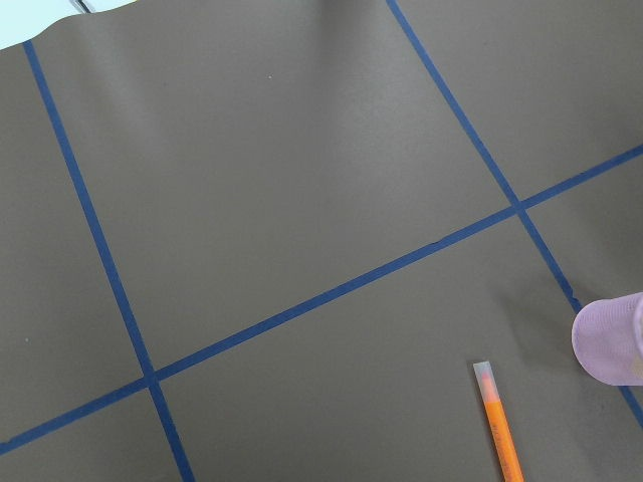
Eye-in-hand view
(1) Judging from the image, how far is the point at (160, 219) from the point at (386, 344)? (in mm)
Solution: 257 mm
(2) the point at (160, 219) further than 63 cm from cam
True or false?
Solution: false
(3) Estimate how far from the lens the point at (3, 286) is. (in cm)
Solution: 44.9 cm
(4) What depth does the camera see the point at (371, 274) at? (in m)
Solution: 0.465 m
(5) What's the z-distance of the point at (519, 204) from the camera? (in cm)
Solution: 48.9 cm
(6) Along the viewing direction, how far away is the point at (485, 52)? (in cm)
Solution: 53.3 cm
